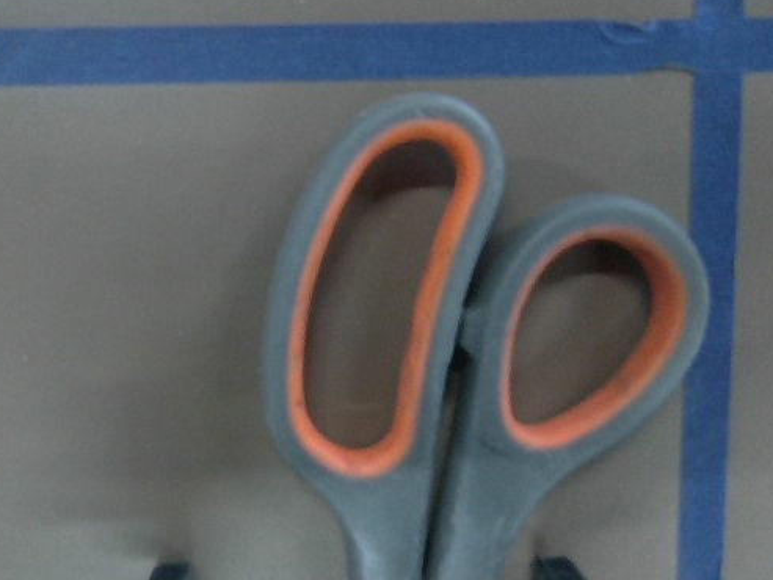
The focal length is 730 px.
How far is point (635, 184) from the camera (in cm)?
14.0
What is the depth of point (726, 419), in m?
0.146
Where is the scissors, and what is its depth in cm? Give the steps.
Position in the image: (427, 544)
Endpoints: (271, 279), (554, 485)
Apparent span = √((554 - 271)² + (485 - 279)²) = 350 px
Physical span ≈ 6.5 cm
Distance from the camera = focal length × physical span / apparent span = 730 × 6.5 / 350 = 13.6 cm
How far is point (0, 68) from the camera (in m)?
0.132
